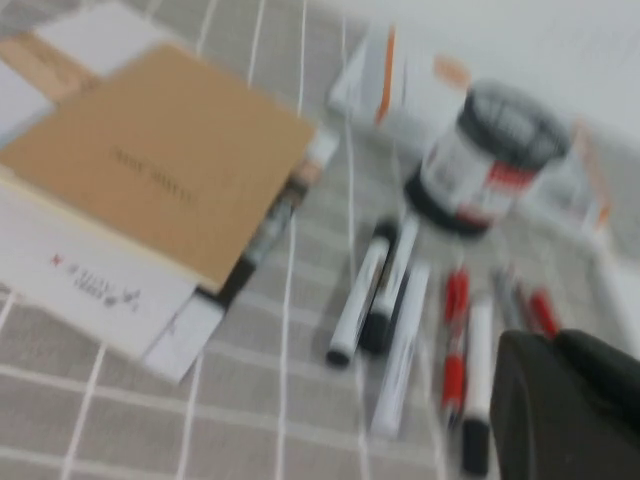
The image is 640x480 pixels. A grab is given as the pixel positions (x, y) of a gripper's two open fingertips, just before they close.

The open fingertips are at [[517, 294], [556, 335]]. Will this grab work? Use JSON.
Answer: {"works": true}

